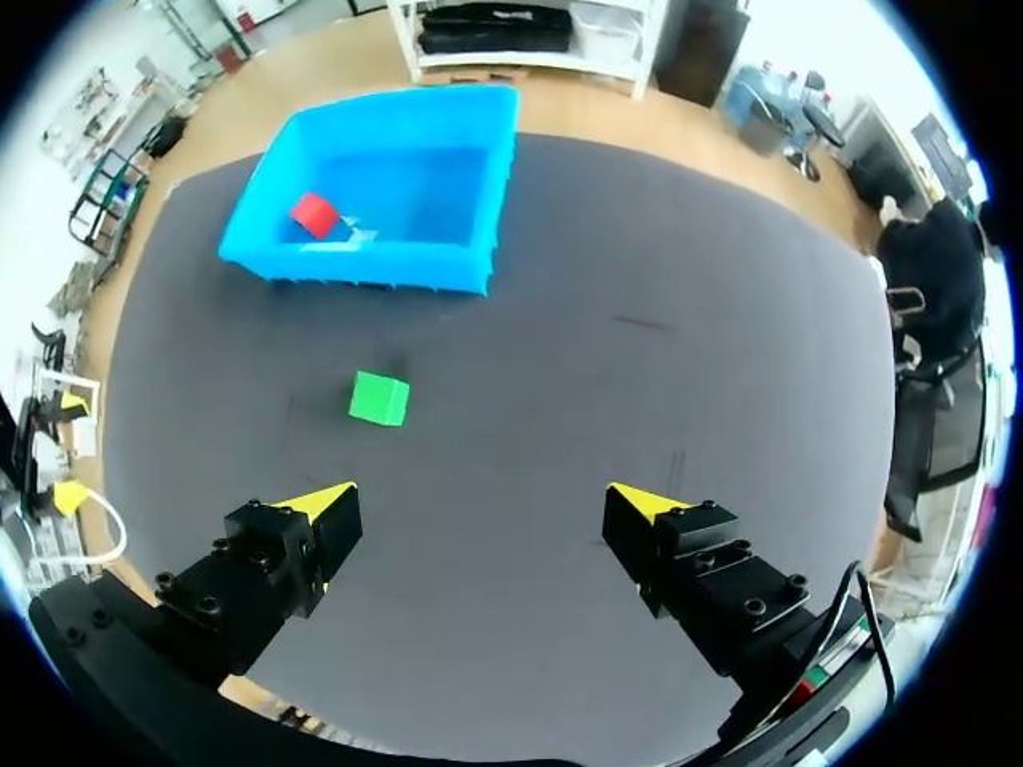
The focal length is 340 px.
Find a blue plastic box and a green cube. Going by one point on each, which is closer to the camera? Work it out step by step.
Blue plastic box: at (409, 163), depth ≈ 27.4 cm
Green cube: at (378, 398), depth ≈ 21.1 cm
Depths: 21.1 < 27.4
Closer: green cube
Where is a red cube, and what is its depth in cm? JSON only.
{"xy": [314, 214], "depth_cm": 24.0}
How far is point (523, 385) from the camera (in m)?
0.23
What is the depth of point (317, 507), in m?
0.08
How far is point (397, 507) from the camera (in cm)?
22.8
